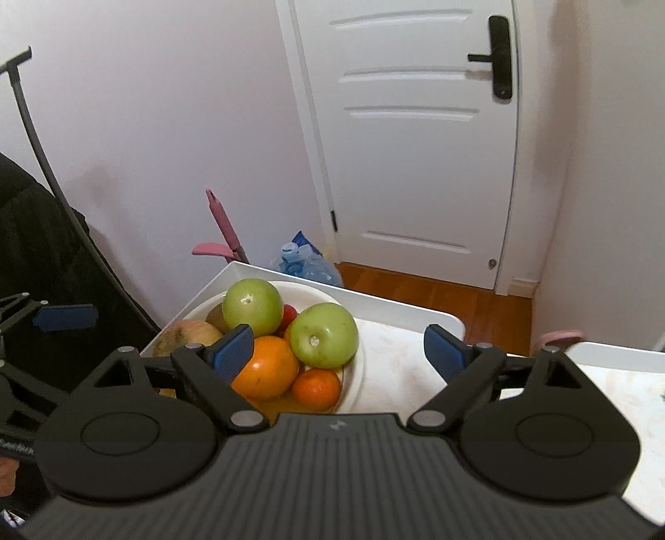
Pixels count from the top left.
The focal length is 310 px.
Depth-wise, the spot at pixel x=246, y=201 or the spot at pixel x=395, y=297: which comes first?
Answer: the spot at pixel x=246, y=201
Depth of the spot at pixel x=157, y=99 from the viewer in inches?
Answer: 24.4in
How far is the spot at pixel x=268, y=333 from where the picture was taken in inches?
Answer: 9.8in
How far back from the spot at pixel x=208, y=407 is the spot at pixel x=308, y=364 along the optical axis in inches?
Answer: 6.7in
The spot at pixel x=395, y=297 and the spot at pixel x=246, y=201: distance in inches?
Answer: 29.7in
